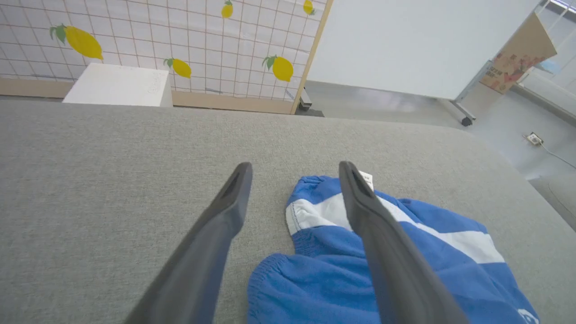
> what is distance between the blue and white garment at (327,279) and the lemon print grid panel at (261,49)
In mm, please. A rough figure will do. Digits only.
720
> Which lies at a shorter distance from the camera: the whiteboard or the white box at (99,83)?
white box
